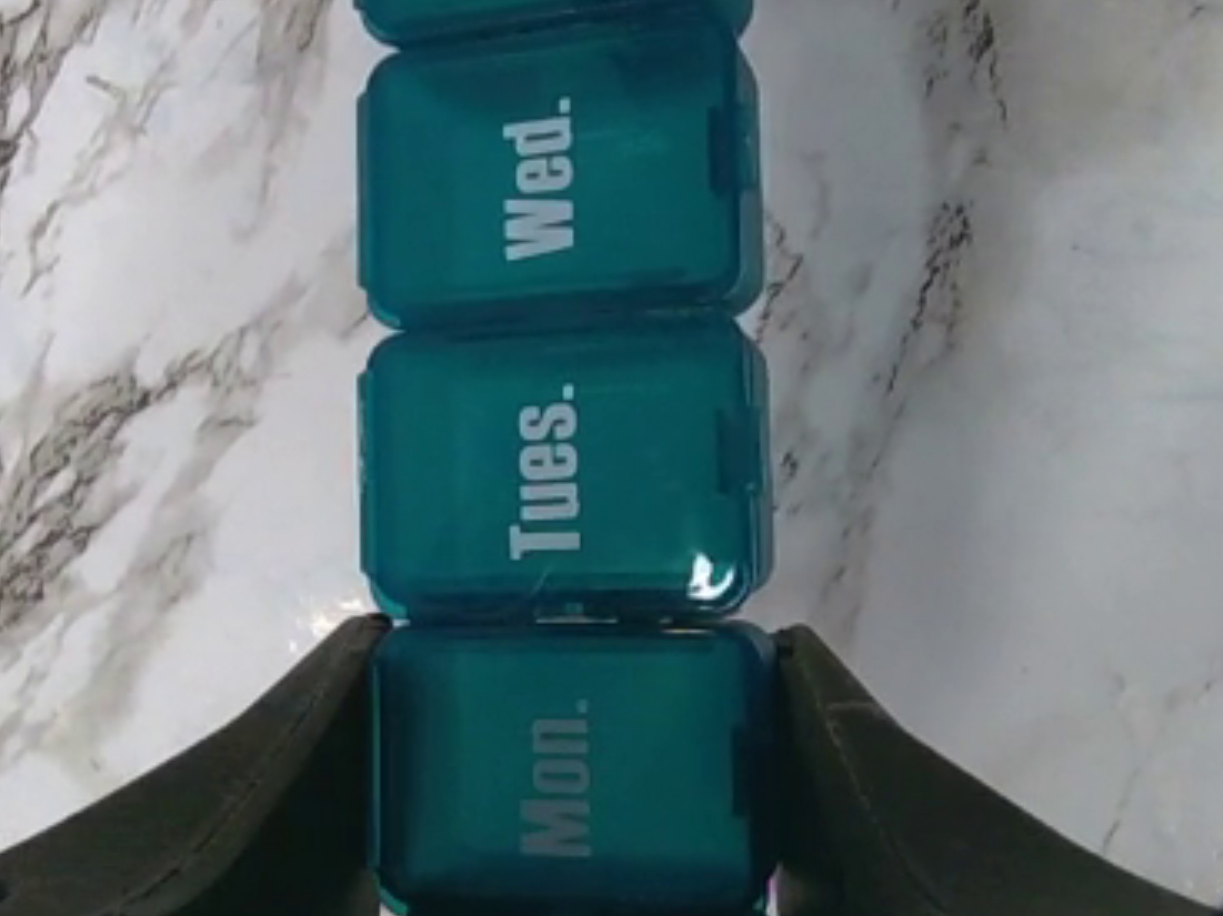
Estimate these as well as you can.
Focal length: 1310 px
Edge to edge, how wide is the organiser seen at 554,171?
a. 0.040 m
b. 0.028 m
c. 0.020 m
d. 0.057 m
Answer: a.
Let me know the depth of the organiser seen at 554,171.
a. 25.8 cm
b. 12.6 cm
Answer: b.
